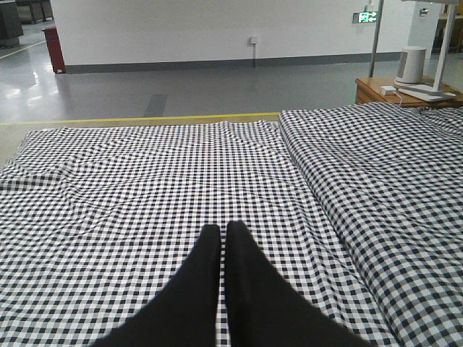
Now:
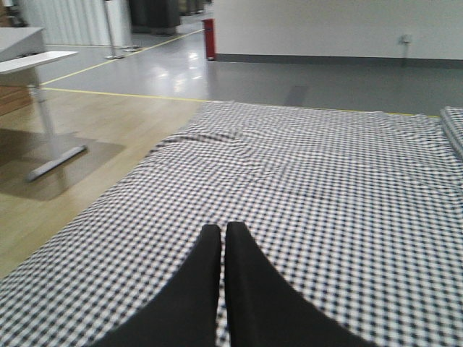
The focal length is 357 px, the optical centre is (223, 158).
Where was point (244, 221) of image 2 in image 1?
[55, 305]
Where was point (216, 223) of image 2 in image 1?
[16, 317]
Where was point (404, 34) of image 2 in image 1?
[251, 36]
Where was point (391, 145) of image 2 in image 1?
[235, 159]
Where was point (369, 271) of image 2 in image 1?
hidden
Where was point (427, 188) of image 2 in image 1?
[268, 205]
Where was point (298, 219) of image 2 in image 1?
[127, 282]
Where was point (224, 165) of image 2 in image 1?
[42, 219]
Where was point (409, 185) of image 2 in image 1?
[251, 205]
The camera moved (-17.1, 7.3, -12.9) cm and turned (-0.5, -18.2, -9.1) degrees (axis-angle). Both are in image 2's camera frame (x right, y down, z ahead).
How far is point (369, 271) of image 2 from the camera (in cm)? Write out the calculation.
Match in image 1: hidden, so can't triangulate
Depth by eye ≈ 71.1 cm
